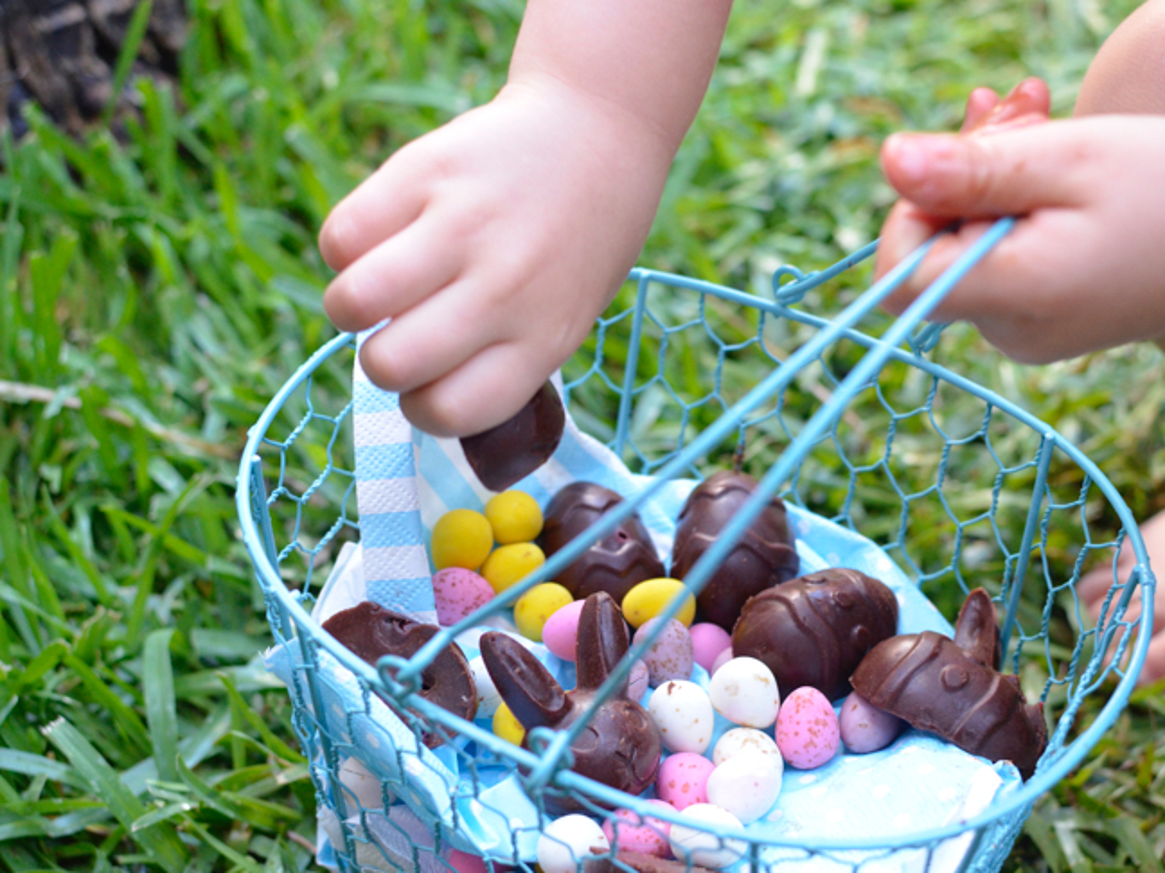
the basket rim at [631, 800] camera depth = 0.399 m
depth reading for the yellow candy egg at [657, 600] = 0.543 m
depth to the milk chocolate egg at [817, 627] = 0.521 m
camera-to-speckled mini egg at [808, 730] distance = 0.509 m
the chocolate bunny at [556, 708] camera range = 0.483 m
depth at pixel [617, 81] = 0.487 m
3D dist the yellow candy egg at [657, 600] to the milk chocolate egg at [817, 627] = 0.055 m
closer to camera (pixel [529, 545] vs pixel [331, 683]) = pixel [331, 683]
